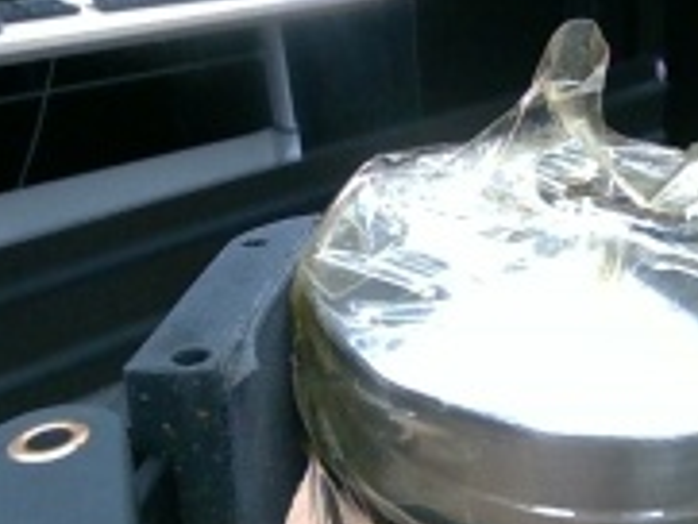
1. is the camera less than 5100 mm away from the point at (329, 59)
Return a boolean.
true
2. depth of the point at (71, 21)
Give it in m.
1.582 m
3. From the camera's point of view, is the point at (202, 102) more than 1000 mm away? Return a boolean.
true
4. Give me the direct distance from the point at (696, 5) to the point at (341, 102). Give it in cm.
102.6 cm
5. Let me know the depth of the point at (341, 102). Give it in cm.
218.0 cm
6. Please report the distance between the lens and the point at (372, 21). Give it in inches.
79.5 in
